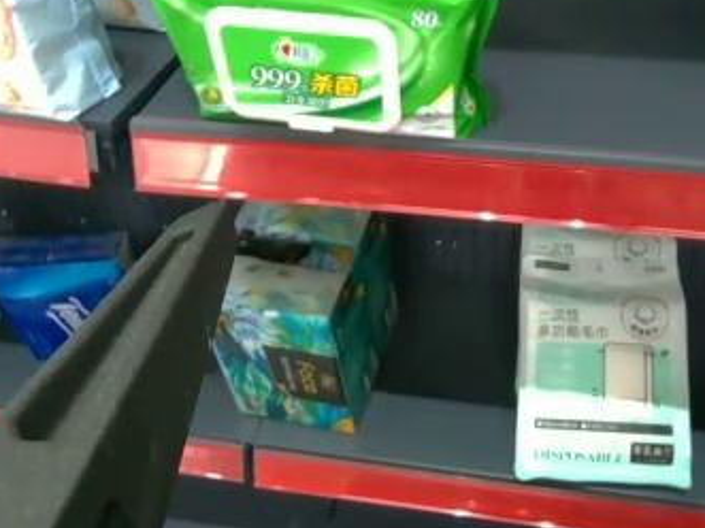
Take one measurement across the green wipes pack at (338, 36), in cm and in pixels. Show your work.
Physical size ≈ 18.1 cm
Endpoints: (170, 28), (482, 44)
Apparent size = sqrt((482 - 170)^2 + (44 - 28)^2) = 312 px
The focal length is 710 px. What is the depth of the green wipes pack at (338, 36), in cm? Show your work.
Depth = focal length * physical size / apparent size = 710 * 18.1 / 312 = 41.2 cm
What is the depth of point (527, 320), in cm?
70.9
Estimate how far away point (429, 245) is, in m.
0.828
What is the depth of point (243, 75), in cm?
41.6
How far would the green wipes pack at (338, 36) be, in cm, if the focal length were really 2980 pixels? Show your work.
Depth = focal length * physical size / apparent size = 2980 * 18.1 / 312 = 172.9 cm
